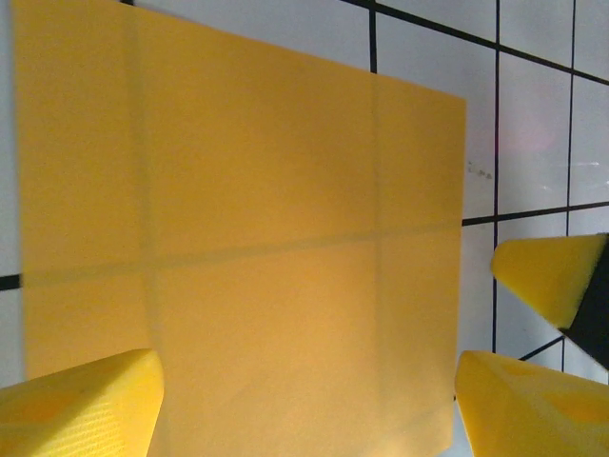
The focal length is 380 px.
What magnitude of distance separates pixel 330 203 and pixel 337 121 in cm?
3.4

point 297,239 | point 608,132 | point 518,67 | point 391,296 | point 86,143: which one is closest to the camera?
point 86,143

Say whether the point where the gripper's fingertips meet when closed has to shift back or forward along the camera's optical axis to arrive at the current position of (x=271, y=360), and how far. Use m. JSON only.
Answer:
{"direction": "forward", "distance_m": 0.052}

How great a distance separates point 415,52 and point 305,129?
3.01 inches

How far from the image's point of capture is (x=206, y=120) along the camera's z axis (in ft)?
0.413

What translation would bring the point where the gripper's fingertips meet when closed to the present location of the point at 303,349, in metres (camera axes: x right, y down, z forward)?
(-0.001, 0.015, 0.061)

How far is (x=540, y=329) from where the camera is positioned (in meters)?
0.271

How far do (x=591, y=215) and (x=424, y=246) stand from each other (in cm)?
21.2

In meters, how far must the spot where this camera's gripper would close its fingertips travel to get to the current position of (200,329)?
0.051

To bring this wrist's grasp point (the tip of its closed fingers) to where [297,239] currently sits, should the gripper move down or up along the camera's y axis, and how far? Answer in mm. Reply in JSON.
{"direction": "up", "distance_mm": 31}

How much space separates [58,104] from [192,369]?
0.300 ft

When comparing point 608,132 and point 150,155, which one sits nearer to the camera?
point 150,155

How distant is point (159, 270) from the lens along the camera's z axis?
0.121 m

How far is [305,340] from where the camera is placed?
15.5 cm

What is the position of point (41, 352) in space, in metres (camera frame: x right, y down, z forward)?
(-0.073, 0.034, 0.104)

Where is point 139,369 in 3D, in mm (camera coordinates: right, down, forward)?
(-36, 30, 82)

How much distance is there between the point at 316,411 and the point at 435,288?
0.089m

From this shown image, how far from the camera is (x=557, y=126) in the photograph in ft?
0.867

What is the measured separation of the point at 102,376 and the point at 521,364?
0.088 m

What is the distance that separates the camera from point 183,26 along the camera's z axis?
4.71 inches

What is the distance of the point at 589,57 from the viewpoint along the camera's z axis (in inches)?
11.28

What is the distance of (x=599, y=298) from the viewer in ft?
0.394

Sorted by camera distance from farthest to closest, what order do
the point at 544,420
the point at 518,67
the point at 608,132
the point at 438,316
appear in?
the point at 608,132, the point at 518,67, the point at 438,316, the point at 544,420

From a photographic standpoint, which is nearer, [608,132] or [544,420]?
[544,420]

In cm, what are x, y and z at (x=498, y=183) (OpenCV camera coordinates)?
(11.8, -2.9, 22.7)

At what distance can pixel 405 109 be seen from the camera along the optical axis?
0.178 m

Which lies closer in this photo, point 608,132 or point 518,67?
point 518,67
